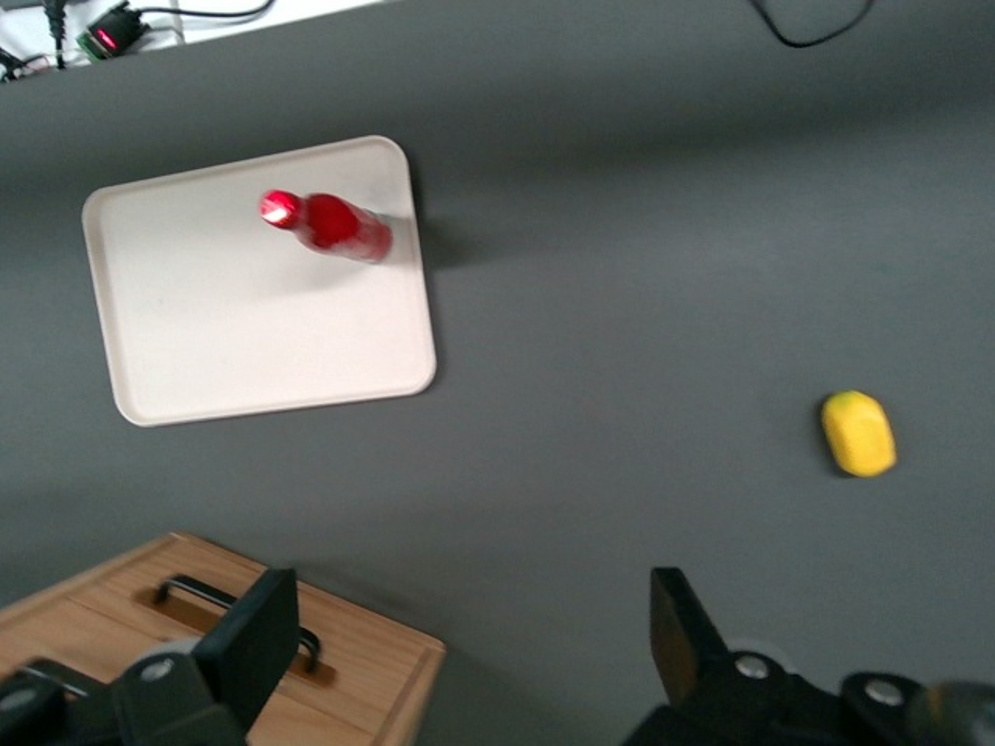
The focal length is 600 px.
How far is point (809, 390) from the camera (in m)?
0.578
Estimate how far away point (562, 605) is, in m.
0.633
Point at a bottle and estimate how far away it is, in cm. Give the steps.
Location: (327, 224)
Edges: (314, 248), (338, 198)
Apparent size = √((338 - 314)² + (248 - 198)²) = 55 px
True size ≈ 4.8 cm
Depth = focal length · true size / apparent size = 600 · 4.8 / 55 = 52.4 cm
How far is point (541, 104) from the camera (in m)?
0.587
